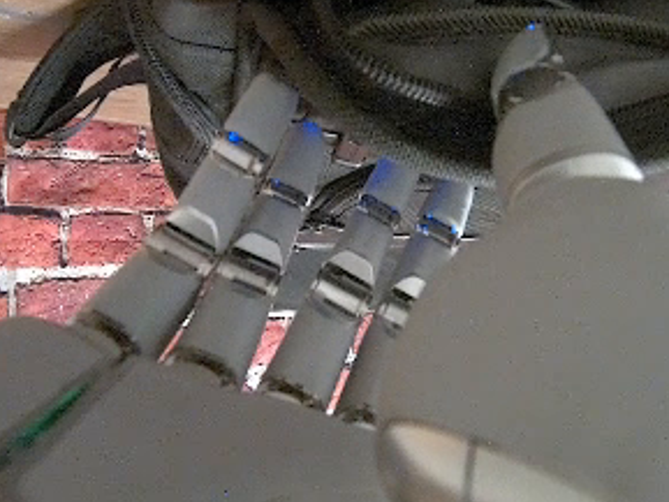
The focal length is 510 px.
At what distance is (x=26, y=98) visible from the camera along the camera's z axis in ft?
1.377

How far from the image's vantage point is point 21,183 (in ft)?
1.986

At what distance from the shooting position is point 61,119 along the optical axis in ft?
1.450

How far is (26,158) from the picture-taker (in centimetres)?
61.3

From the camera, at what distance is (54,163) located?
627mm

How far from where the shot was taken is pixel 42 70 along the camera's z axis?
16.10 inches

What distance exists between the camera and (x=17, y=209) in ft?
1.962

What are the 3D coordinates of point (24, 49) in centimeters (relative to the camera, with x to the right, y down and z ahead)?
(-27.1, -16.3, 46.7)

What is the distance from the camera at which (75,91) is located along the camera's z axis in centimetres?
44.1

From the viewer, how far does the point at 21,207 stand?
0.601 m
